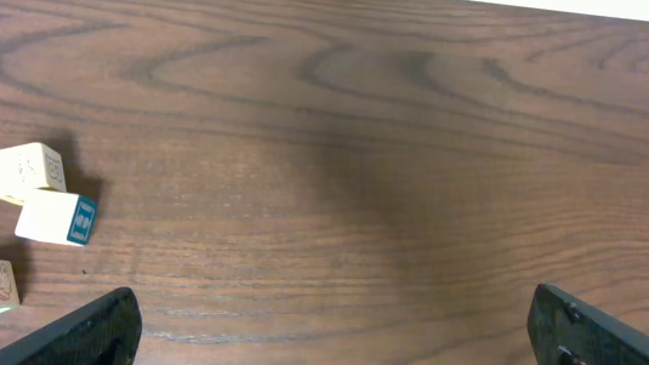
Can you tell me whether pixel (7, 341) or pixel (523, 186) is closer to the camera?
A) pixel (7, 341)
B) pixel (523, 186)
A) pixel (7, 341)
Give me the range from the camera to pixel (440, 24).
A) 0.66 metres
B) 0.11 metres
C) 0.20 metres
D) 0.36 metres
D) 0.36 metres
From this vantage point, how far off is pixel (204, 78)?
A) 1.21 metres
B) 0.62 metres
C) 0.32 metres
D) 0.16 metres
C) 0.32 metres
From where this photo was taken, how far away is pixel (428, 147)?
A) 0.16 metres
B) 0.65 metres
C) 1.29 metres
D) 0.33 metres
D) 0.33 metres
